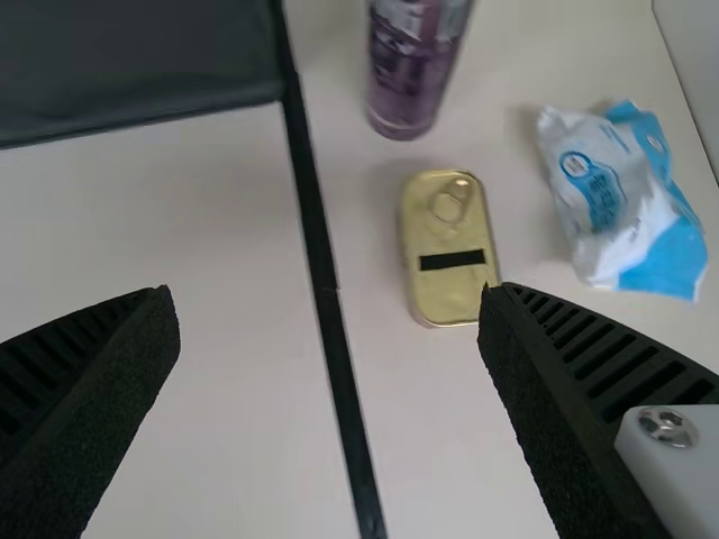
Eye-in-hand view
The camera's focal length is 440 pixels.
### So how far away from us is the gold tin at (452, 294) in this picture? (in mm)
279 mm

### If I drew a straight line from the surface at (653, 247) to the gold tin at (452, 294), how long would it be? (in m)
0.133 m

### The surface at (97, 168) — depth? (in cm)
33.9 cm

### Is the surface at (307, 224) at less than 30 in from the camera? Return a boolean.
true

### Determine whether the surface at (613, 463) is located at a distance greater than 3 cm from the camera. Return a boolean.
true

